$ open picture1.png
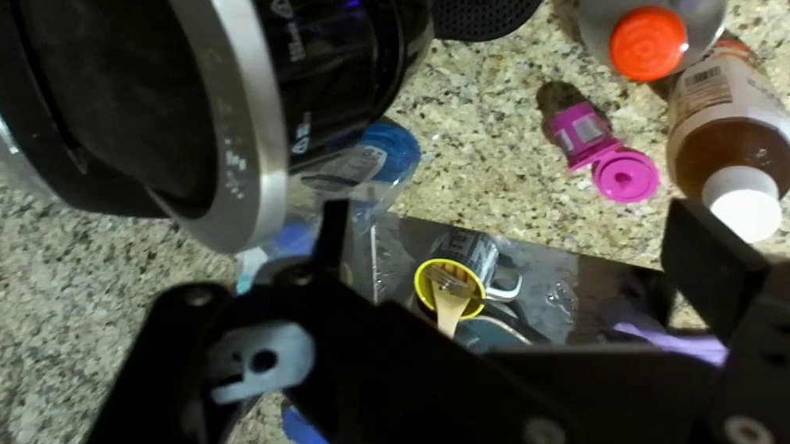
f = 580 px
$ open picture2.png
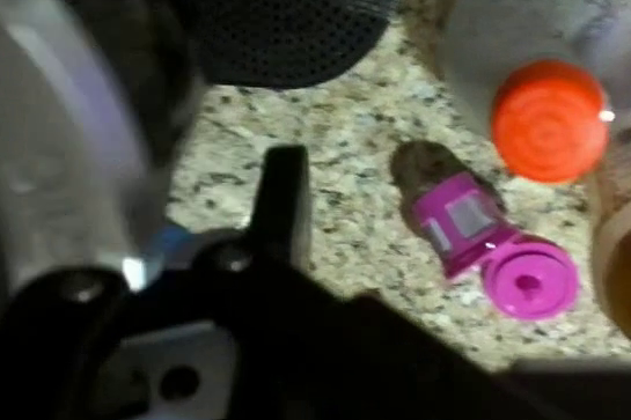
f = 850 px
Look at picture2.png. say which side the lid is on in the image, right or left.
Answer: Right
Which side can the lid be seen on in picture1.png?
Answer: Right
